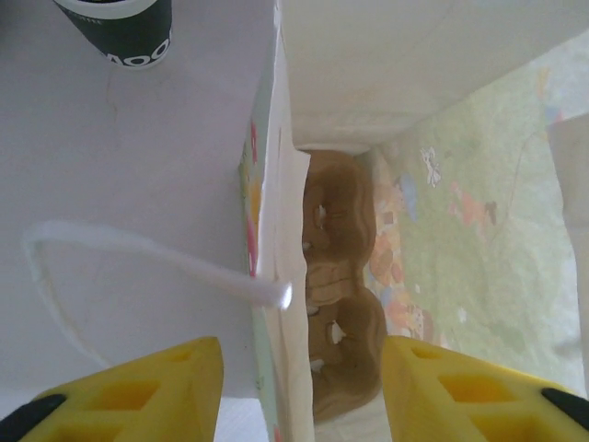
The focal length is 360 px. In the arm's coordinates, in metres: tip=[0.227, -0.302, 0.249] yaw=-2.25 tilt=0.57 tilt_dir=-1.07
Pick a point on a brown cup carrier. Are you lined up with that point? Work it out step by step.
Brown cup carrier: at (346, 317)
Where the gripper would land: (238, 279)
Offset right in the picture ≈ 0.096 m
Offset up in the picture ≈ -0.034 m
Picture right, in the arm's axes = (cos(yaw), sin(yaw)) = (cos(-2.25), sin(-2.25)) = (-0.628, -0.778)
Picture up, in the arm's axes = (-sin(yaw), cos(yaw)) = (0.778, -0.628)
Move = offset right * picture right + offset up * picture up = 0.096 * (-0.628, -0.778) + (-0.034) * (0.778, -0.628) = (-0.087, -0.053) m
New position = tip + move = (0.227, -0.302) + (-0.087, -0.053) = (0.140, -0.355) m
Distance to move = sqrt((-0.087)^2 + (-0.053)^2) = 0.102 m
Lined up (within 0.02 m)? 0.102 >= 0.02, so no
